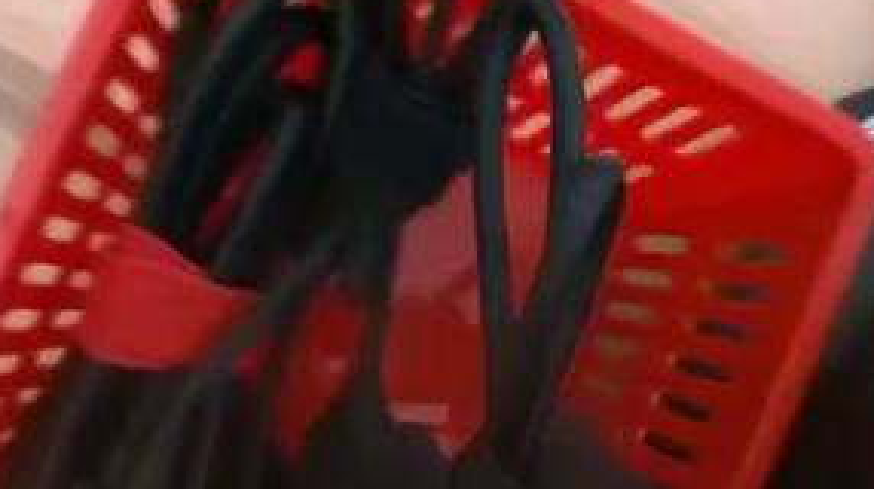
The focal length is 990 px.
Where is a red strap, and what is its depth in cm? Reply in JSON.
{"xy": [157, 316], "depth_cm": 13.9}
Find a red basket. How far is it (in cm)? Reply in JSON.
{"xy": [756, 166], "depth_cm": 16.0}
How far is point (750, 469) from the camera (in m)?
0.147
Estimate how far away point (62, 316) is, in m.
0.148
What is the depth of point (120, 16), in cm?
12.9
